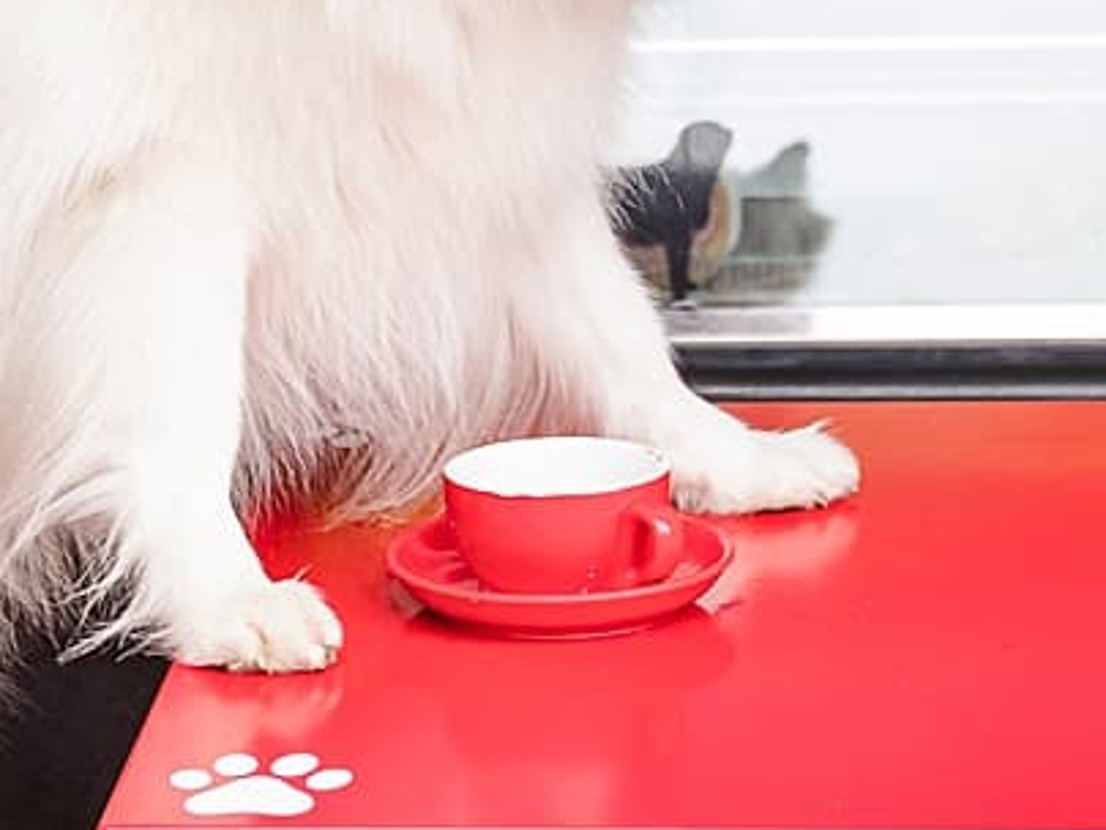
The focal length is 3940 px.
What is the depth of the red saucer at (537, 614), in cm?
269.7
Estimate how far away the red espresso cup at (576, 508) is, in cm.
271.5
